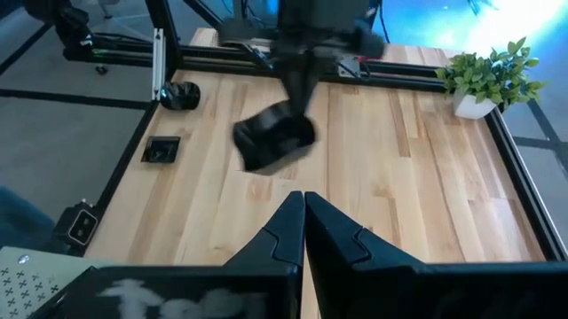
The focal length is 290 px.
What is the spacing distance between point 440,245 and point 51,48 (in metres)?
2.65

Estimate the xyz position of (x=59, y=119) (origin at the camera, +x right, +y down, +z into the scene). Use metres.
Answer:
(-1.286, -0.221, 1.649)

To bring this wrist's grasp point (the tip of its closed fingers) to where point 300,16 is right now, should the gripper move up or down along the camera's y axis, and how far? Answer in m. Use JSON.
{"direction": "up", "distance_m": 0.160}

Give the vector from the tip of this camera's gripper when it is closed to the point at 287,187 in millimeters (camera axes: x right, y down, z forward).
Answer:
(-4, 35, 413)

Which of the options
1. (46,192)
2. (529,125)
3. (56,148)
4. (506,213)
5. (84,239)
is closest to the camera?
(84,239)

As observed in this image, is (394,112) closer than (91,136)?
Yes

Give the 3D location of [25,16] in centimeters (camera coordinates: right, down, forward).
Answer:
(-204.7, -112.1, 227.9)

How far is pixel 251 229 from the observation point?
1.554ft

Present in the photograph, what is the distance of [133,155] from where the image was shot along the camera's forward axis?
552mm

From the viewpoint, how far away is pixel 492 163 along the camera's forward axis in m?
0.57

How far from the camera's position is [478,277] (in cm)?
3.5

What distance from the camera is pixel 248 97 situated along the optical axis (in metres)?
0.66

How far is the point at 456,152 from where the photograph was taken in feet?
1.90

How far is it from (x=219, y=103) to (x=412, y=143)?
1.374 ft

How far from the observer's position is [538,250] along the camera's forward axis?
466 millimetres

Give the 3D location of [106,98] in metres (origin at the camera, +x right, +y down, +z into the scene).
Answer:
(-1.087, -0.361, 1.762)

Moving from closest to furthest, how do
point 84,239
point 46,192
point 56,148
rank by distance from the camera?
point 84,239
point 46,192
point 56,148

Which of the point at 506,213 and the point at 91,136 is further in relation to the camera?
the point at 91,136

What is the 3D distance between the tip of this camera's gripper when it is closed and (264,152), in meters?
0.21

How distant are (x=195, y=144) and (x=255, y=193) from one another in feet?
0.54

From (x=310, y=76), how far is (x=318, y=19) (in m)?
0.07

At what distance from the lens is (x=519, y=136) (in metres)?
1.75

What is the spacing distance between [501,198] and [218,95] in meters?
0.60

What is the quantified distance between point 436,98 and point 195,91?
54.9 cm

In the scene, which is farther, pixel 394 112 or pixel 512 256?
pixel 394 112

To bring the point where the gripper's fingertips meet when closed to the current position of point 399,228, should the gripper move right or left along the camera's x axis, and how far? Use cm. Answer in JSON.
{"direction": "right", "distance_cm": 18.4}

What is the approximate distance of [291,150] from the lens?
313 mm
